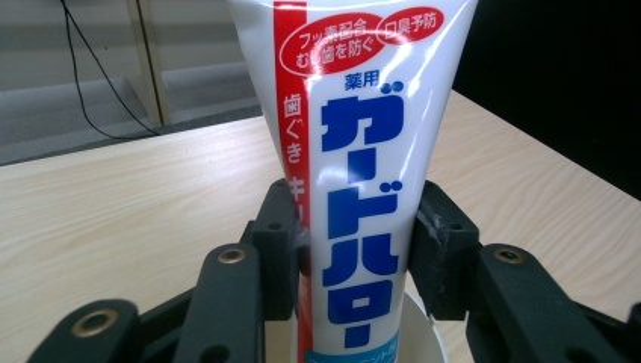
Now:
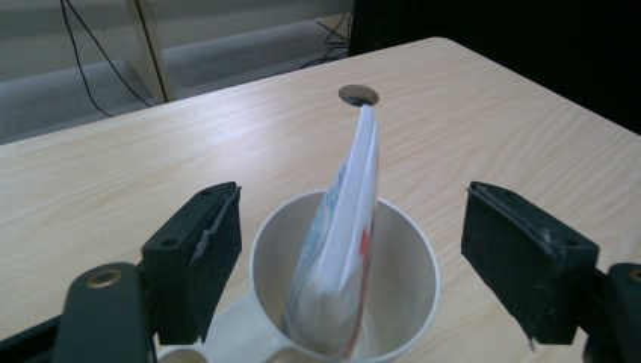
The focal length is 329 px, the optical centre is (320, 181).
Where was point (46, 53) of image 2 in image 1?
[44, 68]
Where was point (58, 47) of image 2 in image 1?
[57, 63]
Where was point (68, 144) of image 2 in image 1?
[48, 175]
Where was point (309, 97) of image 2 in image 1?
hidden
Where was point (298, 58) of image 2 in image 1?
hidden
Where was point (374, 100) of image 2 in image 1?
hidden
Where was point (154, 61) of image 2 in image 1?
[154, 82]
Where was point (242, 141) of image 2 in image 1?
[234, 182]
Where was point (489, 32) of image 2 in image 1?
[484, 79]
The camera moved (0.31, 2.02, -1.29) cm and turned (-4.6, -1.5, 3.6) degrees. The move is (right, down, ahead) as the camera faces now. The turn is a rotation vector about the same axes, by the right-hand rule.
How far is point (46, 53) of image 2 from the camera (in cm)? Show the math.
Match in image 1: (44, 68)
Lens distortion: small
Without the rotation = (44, 68) rotated by (4.6, 1.5, -3.6) degrees = (43, 58)
Shift in y = 58 - 53 = 5 px, too small to triangulate
Estimated depth ≈ 103.6 cm
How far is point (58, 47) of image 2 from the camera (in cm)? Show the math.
Match in image 1: (57, 63)
Lens distortion: small
Without the rotation = (57, 63) rotated by (4.6, 1.5, -3.6) degrees = (55, 52)
Shift in y = 52 - 47 = 5 px, too small to triangulate
Estimated depth ≈ 104.1 cm
